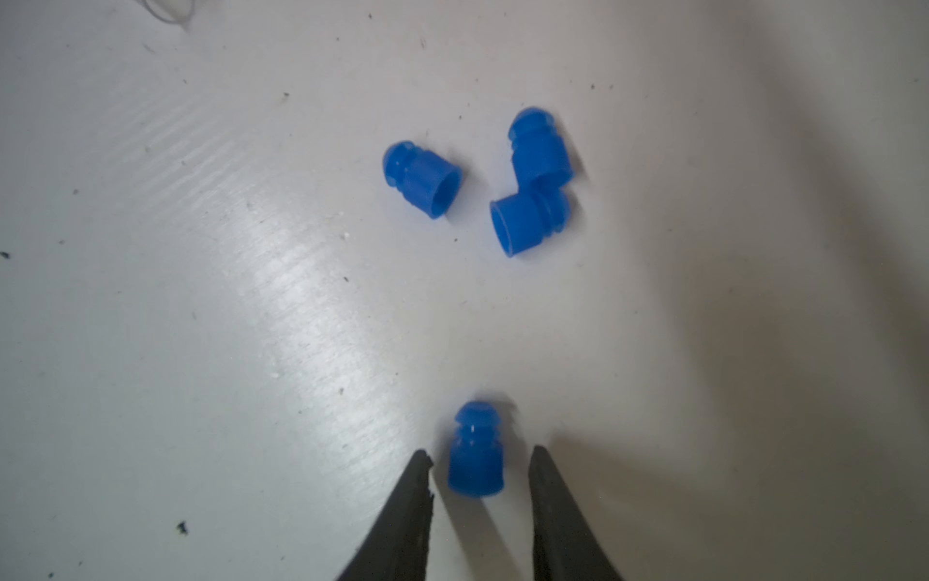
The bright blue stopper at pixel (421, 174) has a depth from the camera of 9.1 cm.
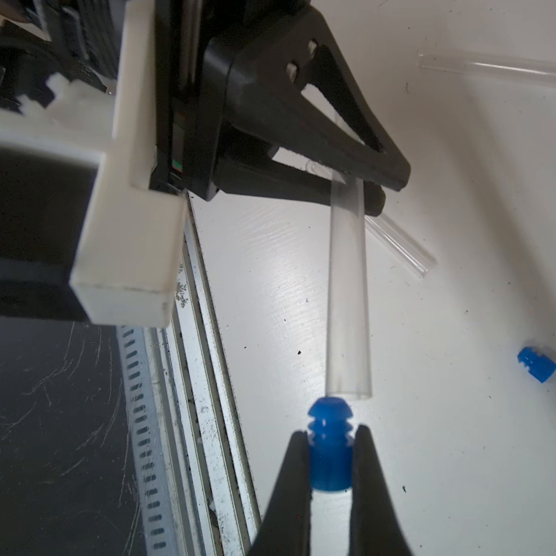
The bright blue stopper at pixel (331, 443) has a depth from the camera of 8.6 cm.
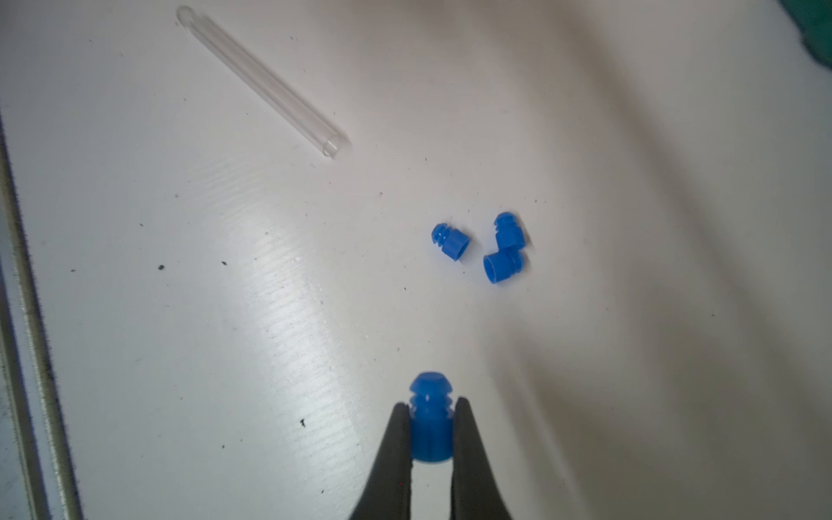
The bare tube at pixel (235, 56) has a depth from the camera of 19.7 cm.
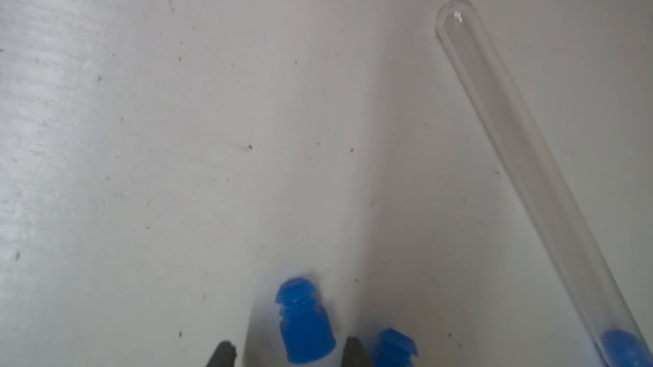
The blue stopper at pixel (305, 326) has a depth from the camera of 10.8 cm.
